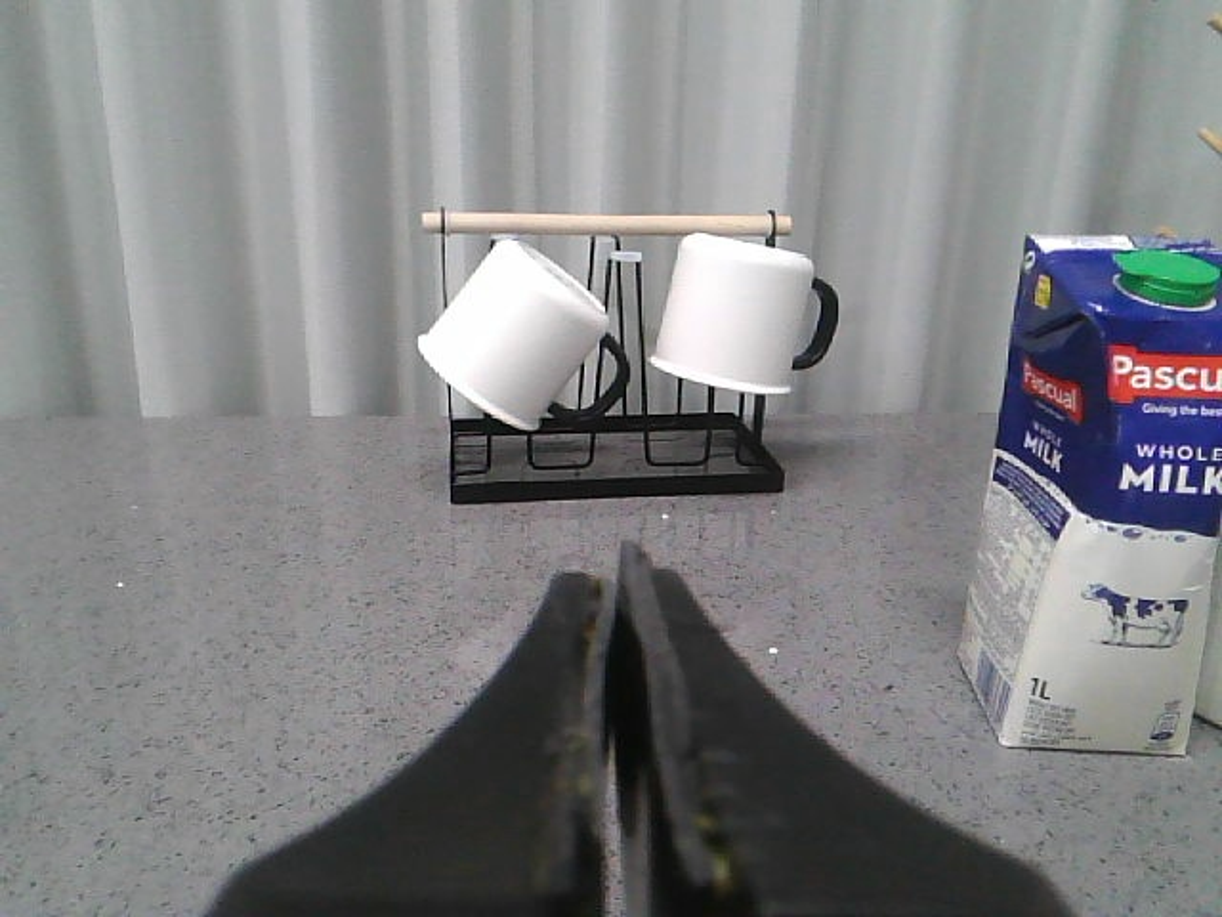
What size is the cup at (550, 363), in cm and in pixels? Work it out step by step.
True size ~ 12.4 cm
Edges: (462, 290), (606, 409)
Size in pixels = sqrt((606 - 462)**2 + (409 - 290)**2) = 187 px
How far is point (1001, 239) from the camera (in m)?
0.792
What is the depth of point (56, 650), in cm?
44.4
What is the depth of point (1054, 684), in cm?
37.7
